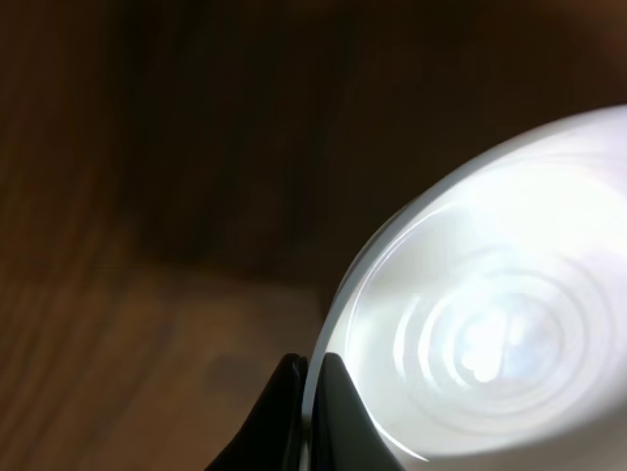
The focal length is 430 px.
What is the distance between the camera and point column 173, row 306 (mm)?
It's 127 mm away.
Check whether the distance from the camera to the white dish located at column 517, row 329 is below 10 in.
yes
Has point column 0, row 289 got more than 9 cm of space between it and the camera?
yes
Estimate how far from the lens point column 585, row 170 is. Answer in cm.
About 11.0 cm.
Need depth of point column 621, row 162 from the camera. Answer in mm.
Somewhere near 109 mm.
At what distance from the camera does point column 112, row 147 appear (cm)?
Maybe 11.6 cm.
